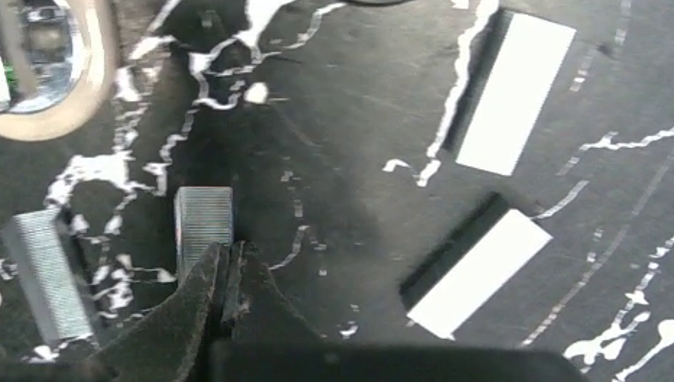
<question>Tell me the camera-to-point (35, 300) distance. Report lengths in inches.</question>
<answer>around 5.7 in</answer>
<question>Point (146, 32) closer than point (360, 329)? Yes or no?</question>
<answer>yes</answer>
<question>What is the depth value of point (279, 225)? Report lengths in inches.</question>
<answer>around 5.9 in</answer>
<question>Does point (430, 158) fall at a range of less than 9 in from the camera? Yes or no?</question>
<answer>yes</answer>
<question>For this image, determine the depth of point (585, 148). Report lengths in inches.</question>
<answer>around 5.8 in</answer>
